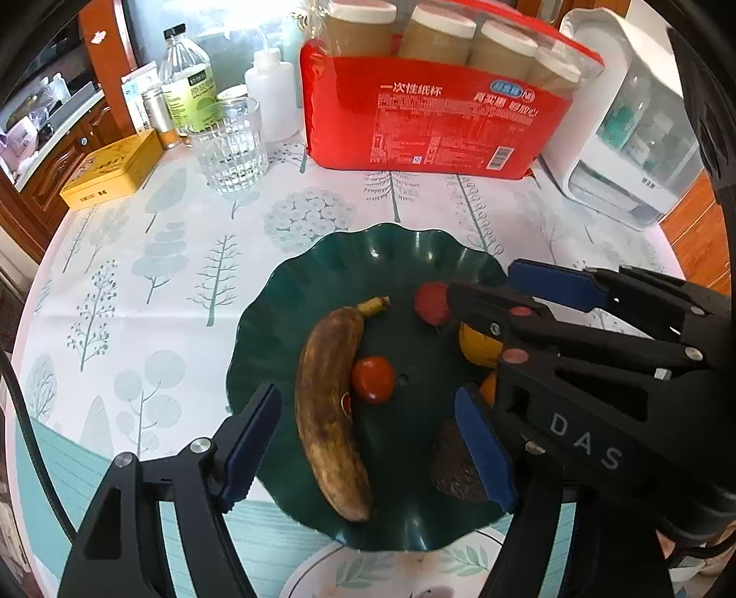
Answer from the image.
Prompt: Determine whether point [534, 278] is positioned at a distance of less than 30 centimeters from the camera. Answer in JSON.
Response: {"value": true}

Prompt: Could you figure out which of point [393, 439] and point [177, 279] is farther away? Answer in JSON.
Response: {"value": "point [177, 279]"}

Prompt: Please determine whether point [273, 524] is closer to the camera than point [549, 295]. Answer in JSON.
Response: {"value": false}

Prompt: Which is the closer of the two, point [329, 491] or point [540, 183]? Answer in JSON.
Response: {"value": "point [329, 491]"}

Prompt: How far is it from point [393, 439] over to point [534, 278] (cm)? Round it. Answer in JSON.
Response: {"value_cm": 13}

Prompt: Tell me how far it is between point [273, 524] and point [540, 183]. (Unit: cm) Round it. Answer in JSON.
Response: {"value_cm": 49}

